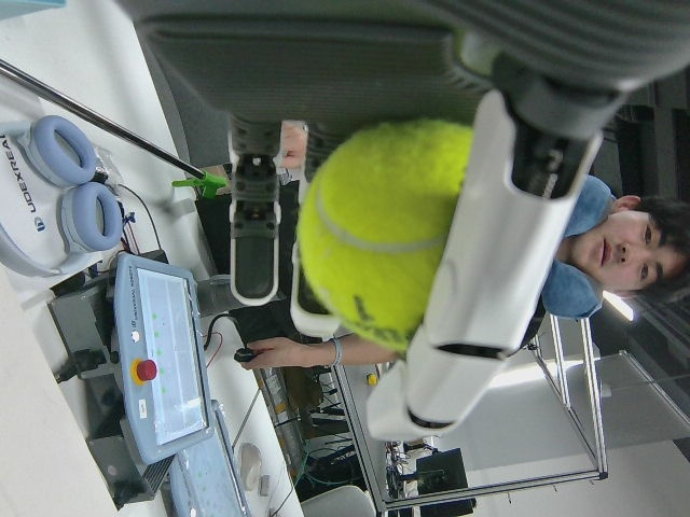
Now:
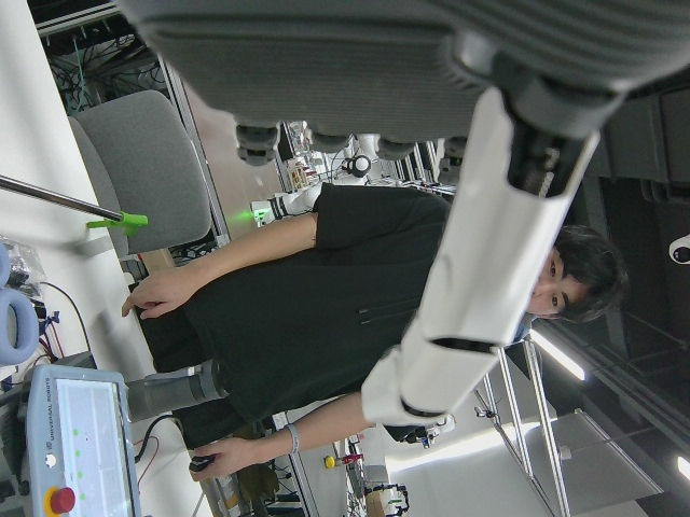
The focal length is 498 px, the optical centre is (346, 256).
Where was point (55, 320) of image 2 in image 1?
[131, 220]
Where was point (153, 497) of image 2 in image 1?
[218, 385]
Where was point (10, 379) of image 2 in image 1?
[96, 267]
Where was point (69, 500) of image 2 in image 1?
[152, 370]
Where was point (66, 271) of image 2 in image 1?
[138, 177]
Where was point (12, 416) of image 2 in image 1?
[101, 296]
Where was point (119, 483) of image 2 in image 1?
[190, 364]
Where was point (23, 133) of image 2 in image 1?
[96, 40]
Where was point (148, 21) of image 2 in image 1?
on the gripper
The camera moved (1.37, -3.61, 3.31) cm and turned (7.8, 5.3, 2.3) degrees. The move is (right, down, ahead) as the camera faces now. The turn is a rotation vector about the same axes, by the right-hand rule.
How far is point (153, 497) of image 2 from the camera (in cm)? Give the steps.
In image 1: (218, 385)
Lens distortion: small
Without the rotation = (218, 385) rotated by (-7.8, -5.3, -2.3) degrees = (167, 472)
Parallax in y = 472 - 497 = -25 px
Pixels from centre = 472 - 256 = 216 px
Depth = (focal length · move down - pixels from centre · move ahead) / parallax = (498 · (-3.61) - 216 · 3.31) / (-25) = (-1797.78 - 714.96) / (-25) = -2512.74 / (-25) = 100.5 cm
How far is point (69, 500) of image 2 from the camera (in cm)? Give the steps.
In image 1: (152, 370)
Lens distortion: small
Without the rotation = (152, 370) rotated by (-7.8, -5.3, -2.3) degrees = (93, 460)
Parallax in y = 460 - 500 = -40 px
Pixels from centre = 460 - 256 = 204 px
Depth = (focal length · move down - pixels from centre · move ahead) / parallax = (498 · (-3.61) - 204 · 3.31) / (-40) = (-1797.78 - 675.24) / (-40) = -2473.02 / (-40) = 61.8 cm
